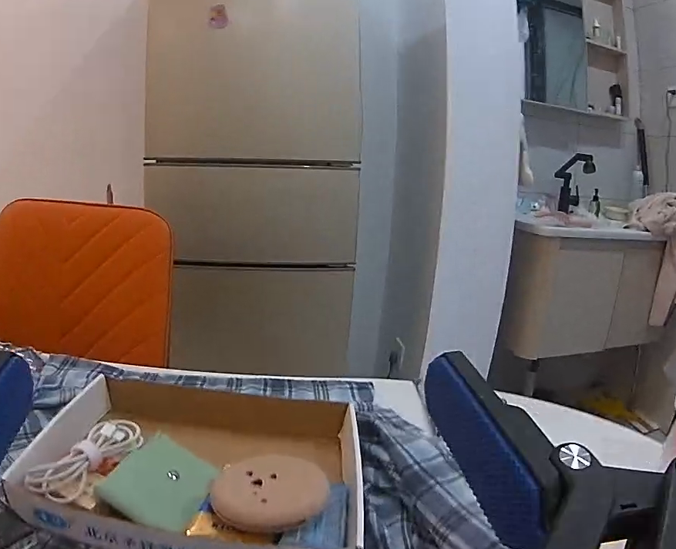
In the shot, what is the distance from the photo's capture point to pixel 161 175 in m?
1.034

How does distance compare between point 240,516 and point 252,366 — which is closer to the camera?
point 240,516

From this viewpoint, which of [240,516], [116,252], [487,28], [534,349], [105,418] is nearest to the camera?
[240,516]

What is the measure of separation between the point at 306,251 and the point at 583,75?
4.723ft

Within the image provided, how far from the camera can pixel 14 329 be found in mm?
615

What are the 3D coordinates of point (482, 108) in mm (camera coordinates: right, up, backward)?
(415, 436, -1206)

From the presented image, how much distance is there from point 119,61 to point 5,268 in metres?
1.082

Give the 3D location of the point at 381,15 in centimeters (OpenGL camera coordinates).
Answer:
(19.6, 90.6, -150.7)

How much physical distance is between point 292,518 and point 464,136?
1.138 meters

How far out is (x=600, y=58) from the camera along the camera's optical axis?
165.2 cm

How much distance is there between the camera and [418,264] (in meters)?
1.424

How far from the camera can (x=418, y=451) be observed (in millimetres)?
375

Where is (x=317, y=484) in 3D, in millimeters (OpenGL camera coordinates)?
(-8, -144, -303)

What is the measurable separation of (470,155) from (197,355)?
0.891 meters

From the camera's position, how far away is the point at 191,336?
1.144 m

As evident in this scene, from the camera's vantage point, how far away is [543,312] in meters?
1.391

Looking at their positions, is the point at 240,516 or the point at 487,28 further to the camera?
the point at 487,28

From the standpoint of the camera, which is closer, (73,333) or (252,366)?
(73,333)

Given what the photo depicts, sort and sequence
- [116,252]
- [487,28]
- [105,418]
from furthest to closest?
[487,28] → [116,252] → [105,418]

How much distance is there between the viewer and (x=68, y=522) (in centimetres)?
24.4

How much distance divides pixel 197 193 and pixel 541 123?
53.82 inches

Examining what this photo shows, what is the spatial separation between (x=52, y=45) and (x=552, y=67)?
1917 millimetres

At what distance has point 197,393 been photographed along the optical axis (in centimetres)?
41.7
